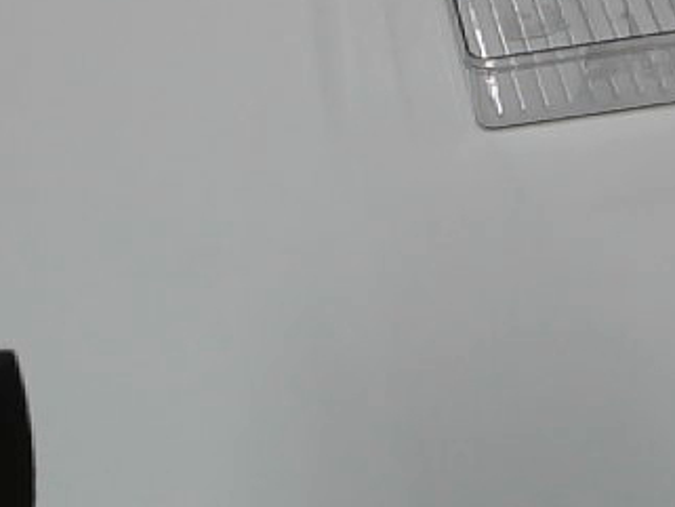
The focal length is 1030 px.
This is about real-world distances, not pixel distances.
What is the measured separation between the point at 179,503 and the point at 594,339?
0.542 feet

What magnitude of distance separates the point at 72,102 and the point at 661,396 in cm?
30.1

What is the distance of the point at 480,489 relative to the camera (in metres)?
0.375

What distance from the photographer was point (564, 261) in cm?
42.5

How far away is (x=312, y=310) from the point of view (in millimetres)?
423

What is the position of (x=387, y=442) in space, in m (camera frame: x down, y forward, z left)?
(0.068, 0.388, -0.019)

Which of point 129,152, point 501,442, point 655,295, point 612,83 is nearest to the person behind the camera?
point 501,442

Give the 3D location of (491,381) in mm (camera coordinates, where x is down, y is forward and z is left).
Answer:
(48, 398, -58)

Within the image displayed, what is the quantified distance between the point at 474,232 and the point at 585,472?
4.32 inches

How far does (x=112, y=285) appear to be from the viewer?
0.440m

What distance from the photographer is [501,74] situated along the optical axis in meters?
0.440

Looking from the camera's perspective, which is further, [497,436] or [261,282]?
[261,282]

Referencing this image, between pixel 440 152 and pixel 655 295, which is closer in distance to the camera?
pixel 655 295

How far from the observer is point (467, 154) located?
0.462m

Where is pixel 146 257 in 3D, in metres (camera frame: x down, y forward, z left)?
(0.001, 0.446, 0.081)

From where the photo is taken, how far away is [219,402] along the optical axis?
404 mm

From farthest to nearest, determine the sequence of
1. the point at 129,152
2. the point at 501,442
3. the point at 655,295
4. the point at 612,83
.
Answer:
the point at 129,152
the point at 612,83
the point at 655,295
the point at 501,442

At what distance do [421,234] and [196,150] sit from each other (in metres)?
0.115

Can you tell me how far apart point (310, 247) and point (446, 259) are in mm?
58

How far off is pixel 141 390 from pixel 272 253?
0.077 metres

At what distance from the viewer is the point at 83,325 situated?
1.410 feet

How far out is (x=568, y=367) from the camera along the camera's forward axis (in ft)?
1.305

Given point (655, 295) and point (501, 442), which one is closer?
point (501, 442)
